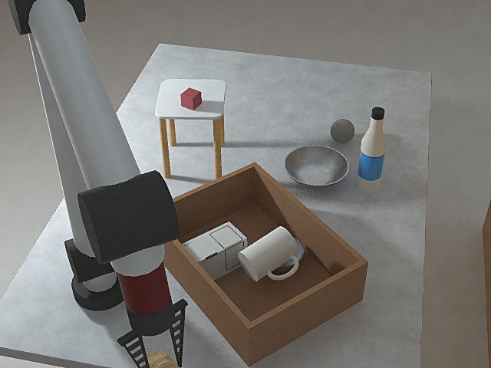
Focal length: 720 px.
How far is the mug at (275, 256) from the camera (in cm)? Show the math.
True span ≈ 12.3 cm
Endpoints: (248, 274), (296, 243)
Apparent span = √((296 − 248)² + (274 − 243)²) = 57 px
Depth = focal length × true span ÷ apparent span = 720 × 12.3 ÷ 57 = 155.4 cm
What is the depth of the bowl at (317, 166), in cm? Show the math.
True span ≈ 16.3 cm
Endpoints: (285, 166), (348, 166)
Apparent span = 348 − 285 = 63 px
Depth = focal length × true span ÷ apparent span = 720 × 16.3 ÷ 63 = 186.3 cm
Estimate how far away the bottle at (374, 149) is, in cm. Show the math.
True span ≈ 5.9 cm
Endpoints: (360, 148), (385, 151)
Apparent span = √((385 − 360)² + (151 − 148)²) = 25 px
Depth = focal length × true span ÷ apparent span = 720 × 5.9 ÷ 25 = 169.9 cm
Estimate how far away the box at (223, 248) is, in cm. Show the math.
True span ≈ 12.3 cm
Endpoints: (198, 261), (246, 237)
Apparent span = √((246 − 198)² + (261 − 237)²) = 54 px
Depth = focal length × true span ÷ apparent span = 720 × 12.3 ÷ 54 = 164.0 cm
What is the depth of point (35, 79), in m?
3.397
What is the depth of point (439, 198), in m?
2.743
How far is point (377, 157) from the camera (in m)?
1.744
